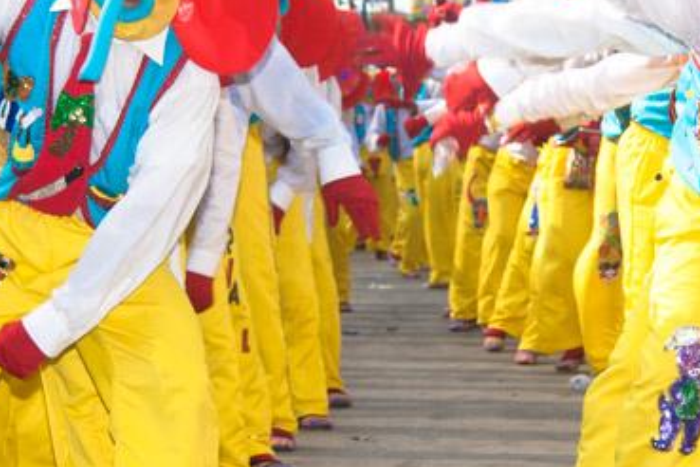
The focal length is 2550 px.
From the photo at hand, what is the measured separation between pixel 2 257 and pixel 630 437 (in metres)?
1.73

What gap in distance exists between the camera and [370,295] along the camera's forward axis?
22.4 metres

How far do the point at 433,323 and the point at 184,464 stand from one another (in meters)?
12.2

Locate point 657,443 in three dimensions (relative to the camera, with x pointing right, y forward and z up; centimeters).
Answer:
(81, 670, -55)

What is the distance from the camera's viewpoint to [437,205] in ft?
73.6

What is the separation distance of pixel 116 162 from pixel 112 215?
0.19 metres

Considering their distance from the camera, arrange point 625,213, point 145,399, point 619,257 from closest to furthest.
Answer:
point 145,399 → point 625,213 → point 619,257

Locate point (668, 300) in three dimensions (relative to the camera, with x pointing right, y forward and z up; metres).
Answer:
(0.86, 6.82, -0.18)

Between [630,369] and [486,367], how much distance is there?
790 centimetres

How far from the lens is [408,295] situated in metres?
22.4

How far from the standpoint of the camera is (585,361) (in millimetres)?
14838

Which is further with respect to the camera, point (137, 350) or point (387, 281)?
point (387, 281)

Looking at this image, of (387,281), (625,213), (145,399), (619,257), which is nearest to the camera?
(145,399)

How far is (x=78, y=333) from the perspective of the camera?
6534mm

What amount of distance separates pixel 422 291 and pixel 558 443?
11.9m

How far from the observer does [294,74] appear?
826 cm

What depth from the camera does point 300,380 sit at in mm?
11619

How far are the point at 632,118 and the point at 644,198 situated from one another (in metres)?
0.32

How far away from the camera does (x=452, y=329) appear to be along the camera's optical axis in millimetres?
18023

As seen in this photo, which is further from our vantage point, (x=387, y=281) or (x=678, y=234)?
(x=387, y=281)

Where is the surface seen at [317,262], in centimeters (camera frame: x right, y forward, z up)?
(-16, 1246, -14)

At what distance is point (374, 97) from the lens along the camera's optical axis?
19.2 meters

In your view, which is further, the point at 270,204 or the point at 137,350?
the point at 270,204
